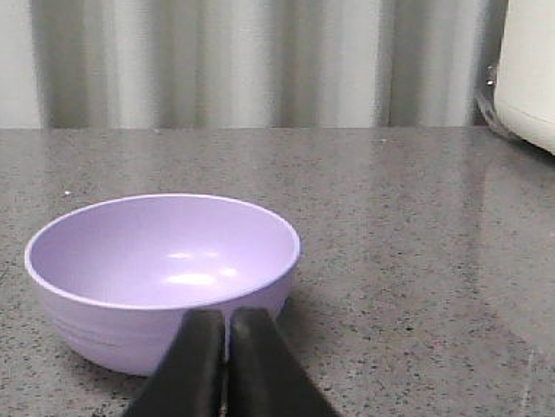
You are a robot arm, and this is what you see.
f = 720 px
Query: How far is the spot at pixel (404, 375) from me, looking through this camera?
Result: 352 millimeters
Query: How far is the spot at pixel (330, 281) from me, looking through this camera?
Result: 438 millimeters
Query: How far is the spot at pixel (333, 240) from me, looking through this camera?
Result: 497 millimeters
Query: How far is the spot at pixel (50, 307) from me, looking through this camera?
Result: 311 millimeters
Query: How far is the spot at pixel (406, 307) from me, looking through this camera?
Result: 413 millimeters
